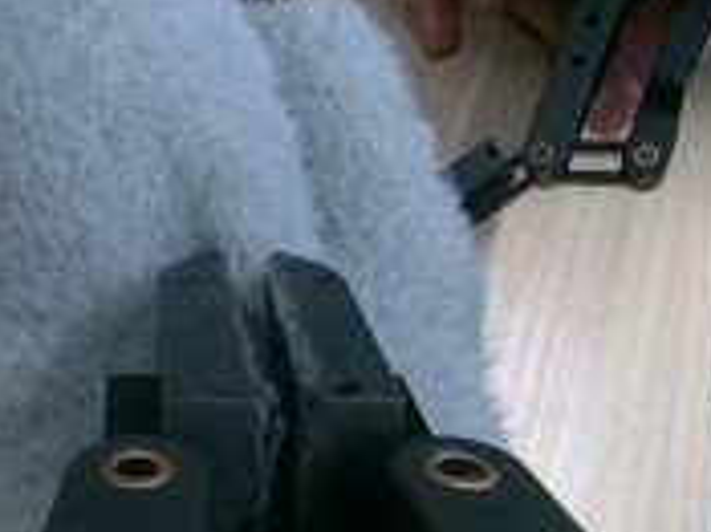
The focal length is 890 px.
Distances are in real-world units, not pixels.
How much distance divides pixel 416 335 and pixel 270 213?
0.034 meters

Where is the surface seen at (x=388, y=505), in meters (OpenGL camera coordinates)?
(0.002, -0.020, -0.075)

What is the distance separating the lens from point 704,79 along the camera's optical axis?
345 mm

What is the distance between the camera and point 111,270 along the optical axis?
0.120m

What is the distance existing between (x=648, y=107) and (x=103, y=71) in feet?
0.481

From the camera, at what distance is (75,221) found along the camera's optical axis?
11.8cm

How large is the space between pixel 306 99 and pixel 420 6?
145mm

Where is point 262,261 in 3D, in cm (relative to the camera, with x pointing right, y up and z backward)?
(-1.3, 0.1, -12.5)

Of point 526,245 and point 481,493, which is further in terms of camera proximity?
point 526,245

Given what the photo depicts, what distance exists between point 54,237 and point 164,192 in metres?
0.017

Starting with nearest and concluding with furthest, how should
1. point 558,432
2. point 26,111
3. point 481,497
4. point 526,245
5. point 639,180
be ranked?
point 481,497
point 26,111
point 639,180
point 558,432
point 526,245

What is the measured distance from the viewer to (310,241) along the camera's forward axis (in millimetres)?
136

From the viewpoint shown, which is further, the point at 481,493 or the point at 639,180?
the point at 639,180

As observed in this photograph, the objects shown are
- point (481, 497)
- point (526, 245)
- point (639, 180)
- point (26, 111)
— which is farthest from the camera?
point (526, 245)

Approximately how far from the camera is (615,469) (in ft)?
0.824

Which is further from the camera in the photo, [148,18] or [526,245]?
[526,245]

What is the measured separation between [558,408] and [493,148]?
0.073m

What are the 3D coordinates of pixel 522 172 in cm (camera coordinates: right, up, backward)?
(4.0, 2.3, -23.4)

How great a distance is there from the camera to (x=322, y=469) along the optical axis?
3.20 inches

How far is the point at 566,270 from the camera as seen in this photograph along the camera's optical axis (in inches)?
10.93

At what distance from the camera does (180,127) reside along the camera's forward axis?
4.88 inches

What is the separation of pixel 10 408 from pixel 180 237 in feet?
0.122

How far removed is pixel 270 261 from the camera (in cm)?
12.1
